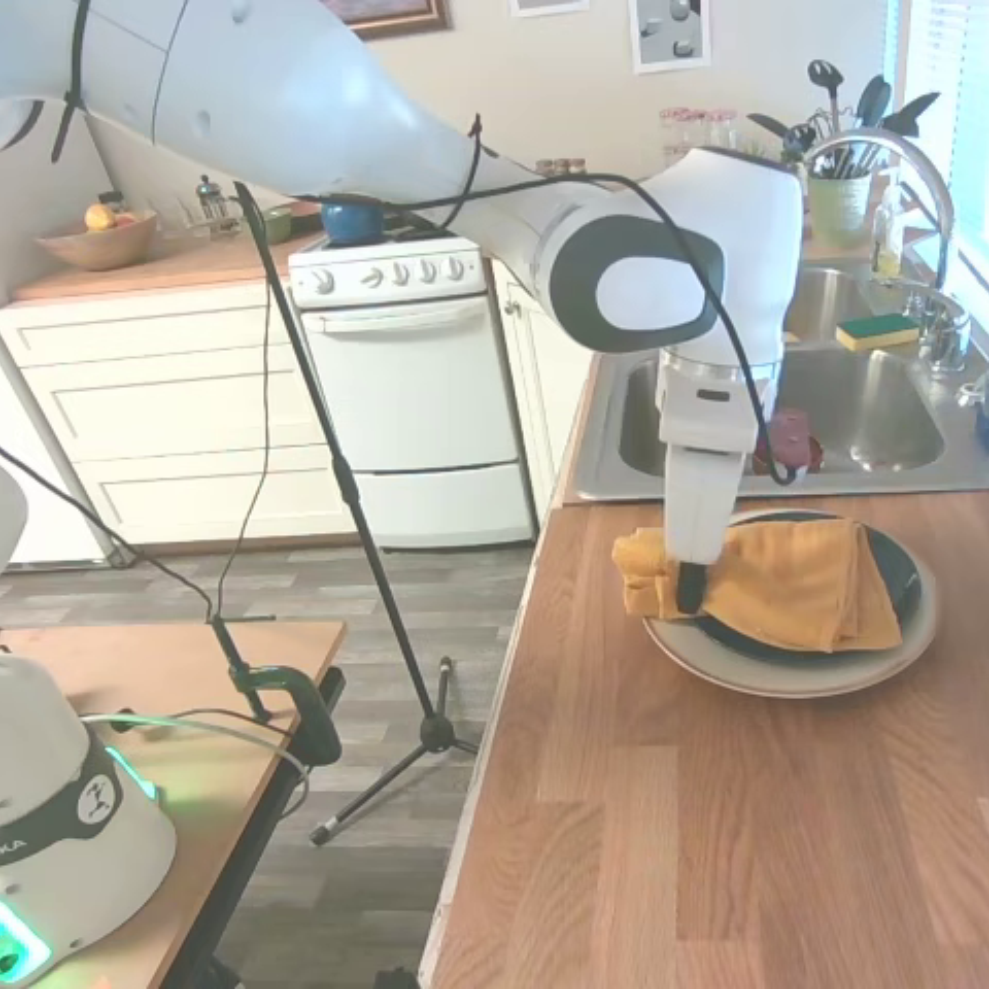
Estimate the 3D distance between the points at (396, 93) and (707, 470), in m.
0.30
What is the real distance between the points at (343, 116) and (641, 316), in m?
0.20
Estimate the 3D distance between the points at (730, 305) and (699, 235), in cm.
5.1
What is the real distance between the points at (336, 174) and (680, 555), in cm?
31.2
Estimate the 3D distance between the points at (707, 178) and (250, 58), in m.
0.25
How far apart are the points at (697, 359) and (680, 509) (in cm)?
10.2
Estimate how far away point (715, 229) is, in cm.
48.9
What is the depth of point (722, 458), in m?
0.52
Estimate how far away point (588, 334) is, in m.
0.49
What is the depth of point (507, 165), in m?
0.55
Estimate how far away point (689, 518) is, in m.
0.52
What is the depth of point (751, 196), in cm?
48.4
